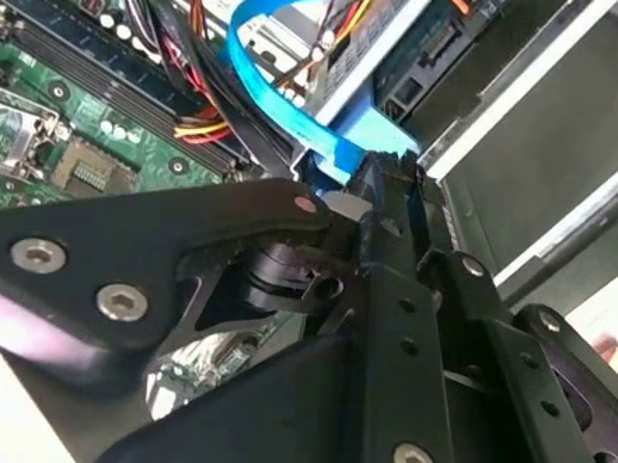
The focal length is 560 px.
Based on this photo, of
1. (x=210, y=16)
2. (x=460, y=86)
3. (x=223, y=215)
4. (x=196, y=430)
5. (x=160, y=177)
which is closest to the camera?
(x=196, y=430)

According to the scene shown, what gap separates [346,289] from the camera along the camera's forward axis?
0.10m

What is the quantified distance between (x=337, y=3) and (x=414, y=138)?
0.13 m

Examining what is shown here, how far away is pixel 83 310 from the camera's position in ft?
0.22

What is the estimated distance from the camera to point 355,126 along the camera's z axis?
170mm

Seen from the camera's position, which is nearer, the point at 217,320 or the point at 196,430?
the point at 196,430

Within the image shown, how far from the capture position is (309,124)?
168 millimetres

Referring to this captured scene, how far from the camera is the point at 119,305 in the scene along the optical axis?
0.07 metres

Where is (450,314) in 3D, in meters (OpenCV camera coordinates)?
(0.029, 0.017, 0.112)

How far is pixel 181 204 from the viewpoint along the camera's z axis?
0.309ft

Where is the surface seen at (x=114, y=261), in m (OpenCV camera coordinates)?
(-0.026, 0.004, 0.077)

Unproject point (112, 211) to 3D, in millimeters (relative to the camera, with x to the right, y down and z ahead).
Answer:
(-29, -3, 85)

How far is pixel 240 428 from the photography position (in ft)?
0.22

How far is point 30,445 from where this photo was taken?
6.9 centimetres

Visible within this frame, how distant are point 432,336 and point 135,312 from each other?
43mm

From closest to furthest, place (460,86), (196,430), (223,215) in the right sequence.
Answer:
(196,430)
(223,215)
(460,86)

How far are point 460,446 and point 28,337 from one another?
0.06m

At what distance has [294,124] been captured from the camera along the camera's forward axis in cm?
17.0

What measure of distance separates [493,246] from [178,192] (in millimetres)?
177

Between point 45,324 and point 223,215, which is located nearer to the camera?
point 45,324

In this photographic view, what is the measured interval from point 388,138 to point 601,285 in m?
0.09

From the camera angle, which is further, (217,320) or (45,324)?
(217,320)

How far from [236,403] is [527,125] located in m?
0.24
